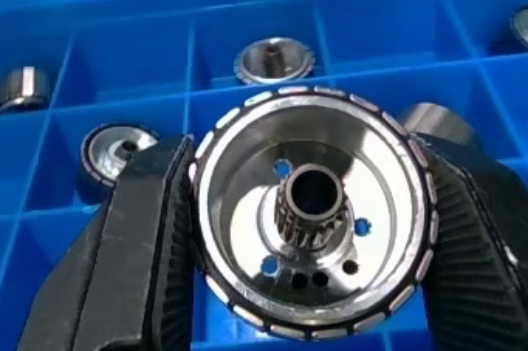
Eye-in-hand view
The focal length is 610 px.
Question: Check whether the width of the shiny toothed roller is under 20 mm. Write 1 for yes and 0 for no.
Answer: 0

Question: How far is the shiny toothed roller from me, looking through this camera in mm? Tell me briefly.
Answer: That's 85 mm.

